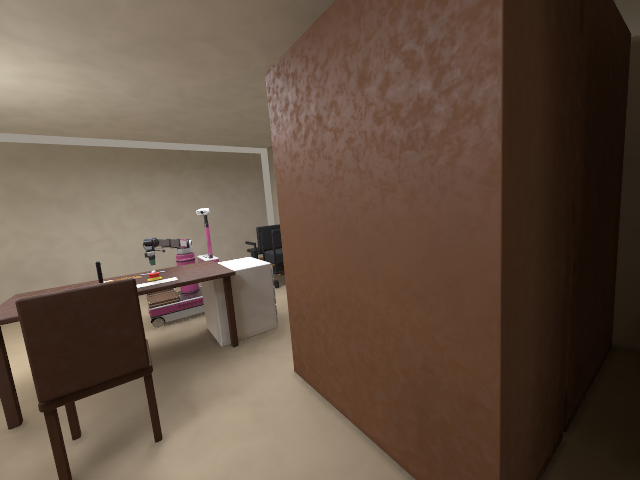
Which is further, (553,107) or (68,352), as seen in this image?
(68,352)

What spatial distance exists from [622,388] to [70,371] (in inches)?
122.75

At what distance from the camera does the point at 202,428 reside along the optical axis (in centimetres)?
164.7

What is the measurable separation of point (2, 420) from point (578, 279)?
365.4cm

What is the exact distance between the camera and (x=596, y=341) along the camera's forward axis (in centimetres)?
174.5

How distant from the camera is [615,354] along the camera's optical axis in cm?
203.7

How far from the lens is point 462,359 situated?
977 mm

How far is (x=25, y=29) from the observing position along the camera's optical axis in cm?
196.4

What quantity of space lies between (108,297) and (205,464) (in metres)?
0.992

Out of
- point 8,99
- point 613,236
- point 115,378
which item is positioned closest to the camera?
point 115,378

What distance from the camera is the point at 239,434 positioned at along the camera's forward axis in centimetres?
158.1

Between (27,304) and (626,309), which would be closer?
(27,304)

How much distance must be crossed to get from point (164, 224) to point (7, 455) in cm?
480.8

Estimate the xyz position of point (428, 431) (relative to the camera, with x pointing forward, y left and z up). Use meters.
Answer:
(1.147, -0.457, -0.807)

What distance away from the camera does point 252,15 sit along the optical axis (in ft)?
6.579

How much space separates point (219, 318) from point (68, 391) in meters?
1.301

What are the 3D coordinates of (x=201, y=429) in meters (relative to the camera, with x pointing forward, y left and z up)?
(1.640, 0.714, -1.142)

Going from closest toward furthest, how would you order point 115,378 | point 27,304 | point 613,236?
point 27,304, point 115,378, point 613,236

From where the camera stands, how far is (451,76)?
87.3 cm

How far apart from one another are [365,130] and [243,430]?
178.2 centimetres

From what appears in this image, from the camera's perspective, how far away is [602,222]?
1.637 m

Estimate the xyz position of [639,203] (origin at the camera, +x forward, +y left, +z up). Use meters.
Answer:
(1.924, -2.259, 0.258)

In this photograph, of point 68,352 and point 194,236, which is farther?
point 194,236
